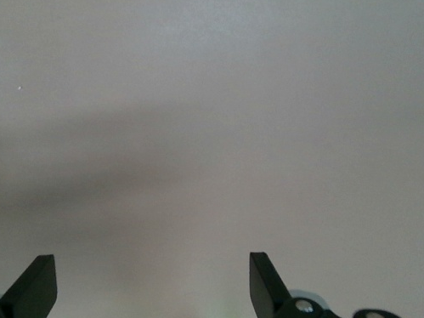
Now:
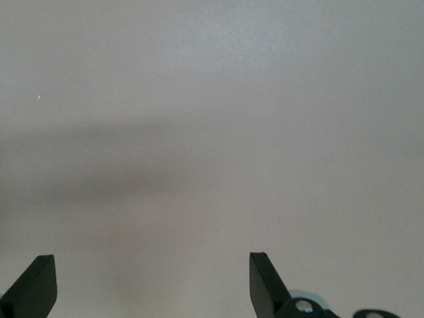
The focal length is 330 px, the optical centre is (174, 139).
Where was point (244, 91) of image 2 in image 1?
[232, 66]
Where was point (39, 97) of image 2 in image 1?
[19, 88]
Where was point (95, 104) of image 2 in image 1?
[79, 91]
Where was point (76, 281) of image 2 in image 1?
[75, 273]
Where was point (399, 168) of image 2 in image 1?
[393, 134]
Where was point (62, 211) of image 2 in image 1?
[55, 204]
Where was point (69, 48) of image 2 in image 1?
[46, 33]
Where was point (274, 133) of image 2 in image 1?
[265, 107]
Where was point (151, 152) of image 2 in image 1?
[142, 136]
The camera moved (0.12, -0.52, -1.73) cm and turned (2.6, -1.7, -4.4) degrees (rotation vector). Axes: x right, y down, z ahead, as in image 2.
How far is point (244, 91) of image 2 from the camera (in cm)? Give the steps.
In image 1: (232, 66)
Lens distortion: small
Without the rotation = (232, 66) rotated by (-2.6, 1.7, 4.4) degrees = (246, 86)
Disparity in y = 86 − 91 = -5 px, too small to triangulate
Estimated depth ≈ 55.3 cm
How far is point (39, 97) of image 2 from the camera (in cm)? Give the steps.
In image 1: (19, 88)
Lens distortion: small
Without the rotation = (19, 88) rotated by (-2.6, 1.7, 4.4) degrees = (35, 93)
Disparity in x = 35 − 39 = -4 px, too small to triangulate
Estimated depth ≈ 56.3 cm
